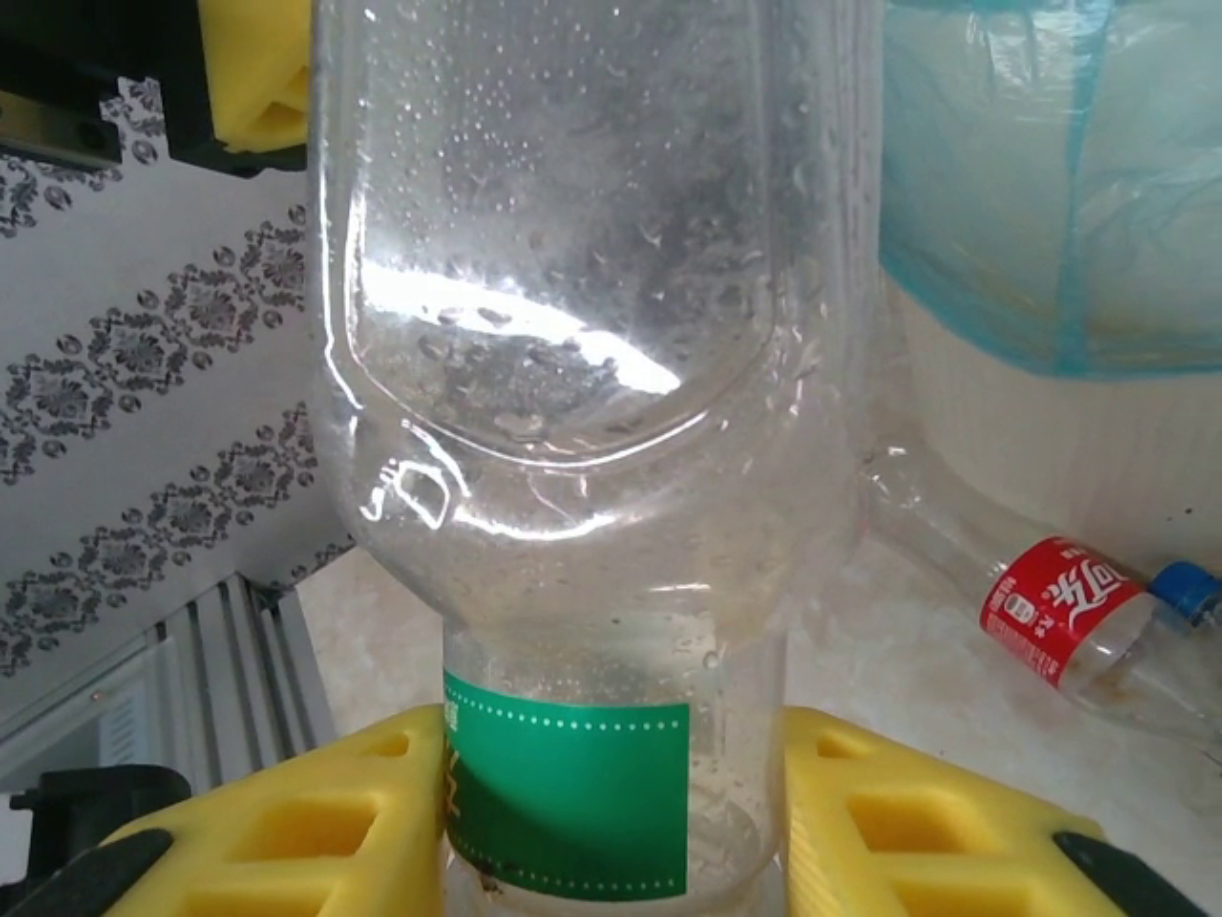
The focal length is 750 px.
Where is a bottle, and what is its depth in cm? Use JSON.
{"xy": [1079, 621], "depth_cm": 33.3}
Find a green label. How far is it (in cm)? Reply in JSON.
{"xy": [566, 793], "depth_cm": 7.0}
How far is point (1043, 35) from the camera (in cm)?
22.0
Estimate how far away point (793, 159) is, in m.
0.077
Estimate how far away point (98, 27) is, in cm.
15.7
